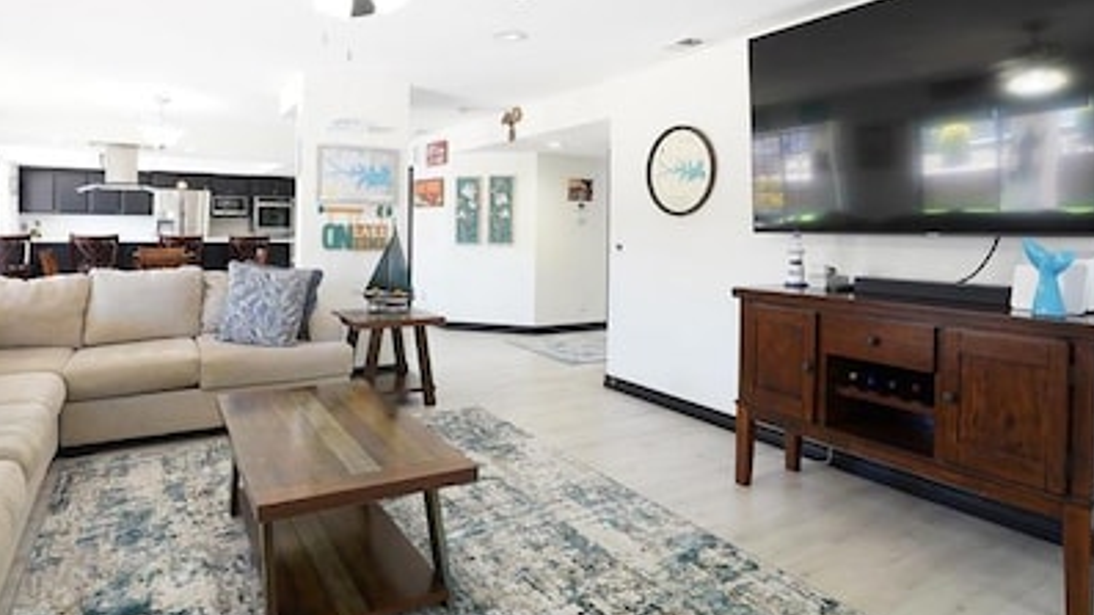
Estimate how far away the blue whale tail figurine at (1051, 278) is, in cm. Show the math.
Edge pixels: (1035, 240), (1036, 317)
Real span ≈ 25.3 cm
Span in pixels = √((1036 − 1035)² + (317 − 240)²) = 77 px
Focal length ≈ 660 px
Distance = focal length × real span / span in pixels = 660 × 25.3 / 77 = 216.9 cm
